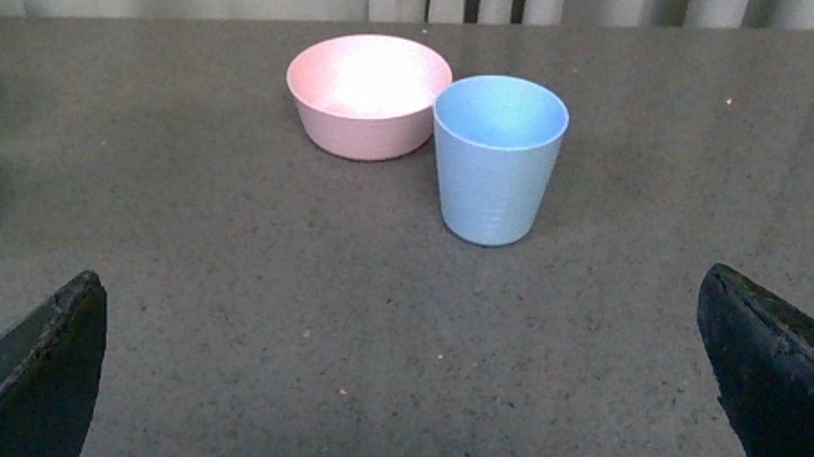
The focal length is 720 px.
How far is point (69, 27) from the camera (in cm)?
71.9
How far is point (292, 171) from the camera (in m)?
0.51
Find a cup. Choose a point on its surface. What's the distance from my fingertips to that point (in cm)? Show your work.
Where the fingertips would meet: pixel (397, 288), depth ~ 10.0 cm
Cup: pixel (503, 126), depth ~ 45.1 cm
Forward = object depth - fingertip depth = 45.1 - 10.0 = 35.1 cm
Right of the fingertips ~ 9.4 cm
Down from the fingertips ~ -2.3 cm
Total distance = sqrt(forward**2 + right**2 + down**2) = sqrt(35.1**2 + 9.4**2 + (-2.3)**2) = 36.4 cm
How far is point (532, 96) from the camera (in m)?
0.43
